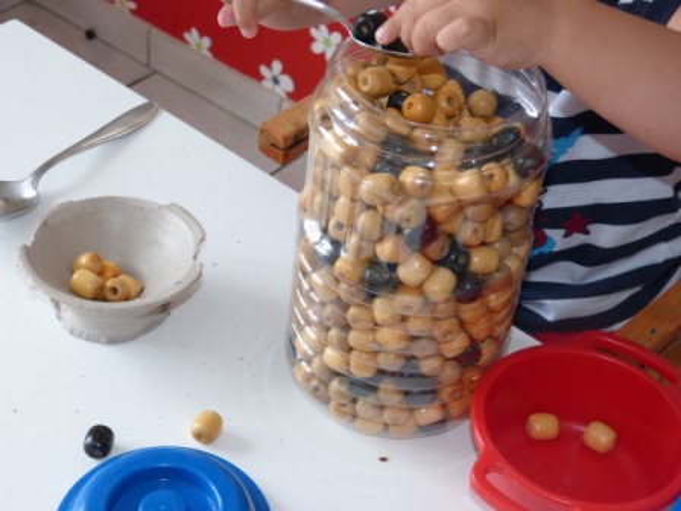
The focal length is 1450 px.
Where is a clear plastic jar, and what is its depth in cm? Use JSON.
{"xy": [412, 236], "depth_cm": 79.0}
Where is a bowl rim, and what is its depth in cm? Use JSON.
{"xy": [116, 306], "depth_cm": 82.9}
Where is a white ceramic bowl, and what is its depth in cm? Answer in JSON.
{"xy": [120, 244], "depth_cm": 90.3}
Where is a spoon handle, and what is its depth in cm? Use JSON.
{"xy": [102, 136], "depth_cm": 99.4}
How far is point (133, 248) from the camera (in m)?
0.903
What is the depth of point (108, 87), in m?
1.051
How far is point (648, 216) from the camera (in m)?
1.053
